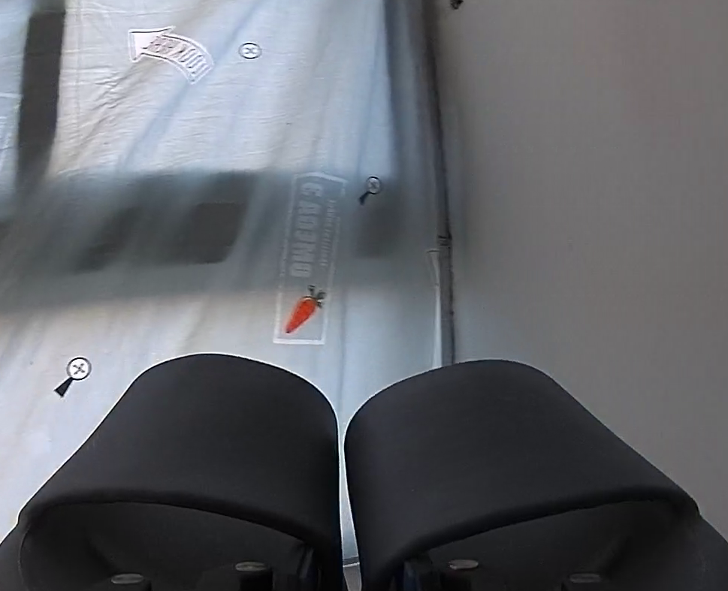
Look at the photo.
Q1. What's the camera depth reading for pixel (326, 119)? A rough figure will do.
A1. 31in

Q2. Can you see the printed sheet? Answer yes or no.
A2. yes

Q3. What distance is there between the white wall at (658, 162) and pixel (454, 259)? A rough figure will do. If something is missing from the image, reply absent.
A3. 15in

